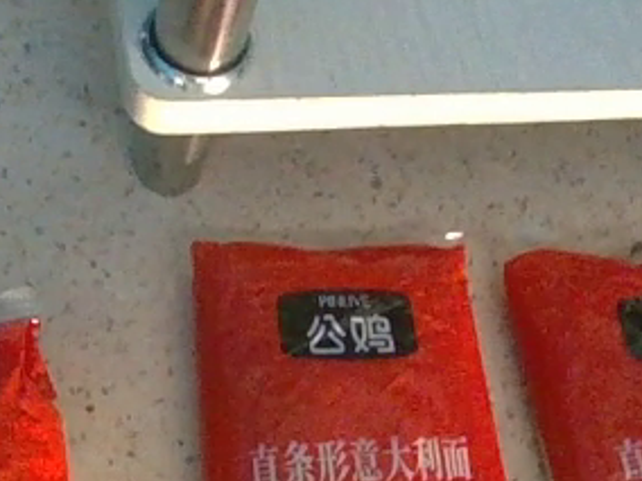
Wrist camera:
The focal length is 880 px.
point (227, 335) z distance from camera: 24.5 cm
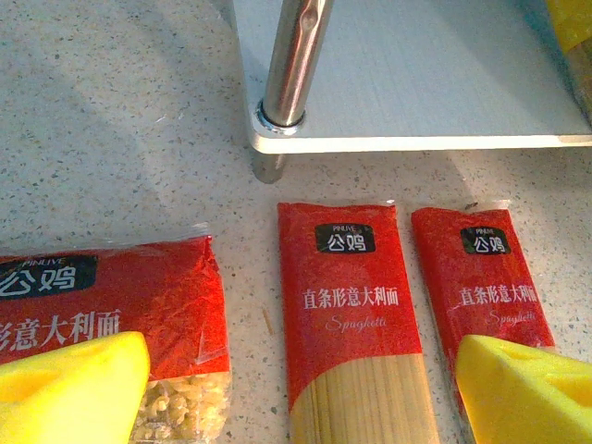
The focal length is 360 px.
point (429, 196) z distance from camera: 30.1 cm
